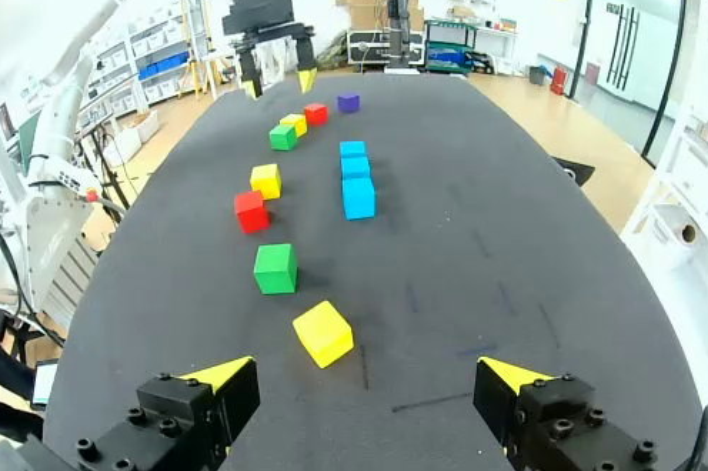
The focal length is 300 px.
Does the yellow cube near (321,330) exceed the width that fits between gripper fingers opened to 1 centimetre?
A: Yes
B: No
A
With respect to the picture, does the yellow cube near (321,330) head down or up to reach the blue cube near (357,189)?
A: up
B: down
A
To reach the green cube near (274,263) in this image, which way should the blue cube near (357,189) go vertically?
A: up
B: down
B
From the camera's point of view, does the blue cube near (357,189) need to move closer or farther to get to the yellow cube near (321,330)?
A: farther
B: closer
B
